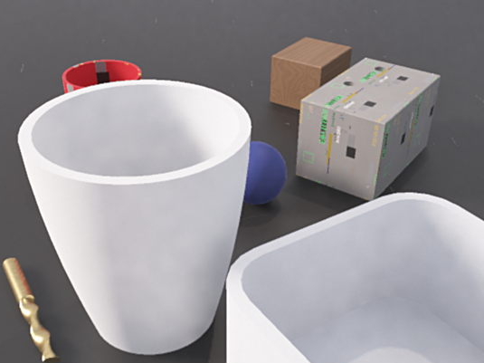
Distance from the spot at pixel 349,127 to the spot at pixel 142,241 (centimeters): 19.4
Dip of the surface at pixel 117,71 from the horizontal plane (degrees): 90
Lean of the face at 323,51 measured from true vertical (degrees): 90
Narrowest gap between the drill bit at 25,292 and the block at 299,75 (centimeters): 26.7
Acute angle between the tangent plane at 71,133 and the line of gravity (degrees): 5
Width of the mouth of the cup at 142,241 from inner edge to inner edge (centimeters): 8.4
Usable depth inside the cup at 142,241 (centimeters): 10.1
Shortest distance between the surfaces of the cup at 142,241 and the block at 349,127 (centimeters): 11.5
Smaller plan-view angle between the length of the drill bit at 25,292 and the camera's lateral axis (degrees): 60
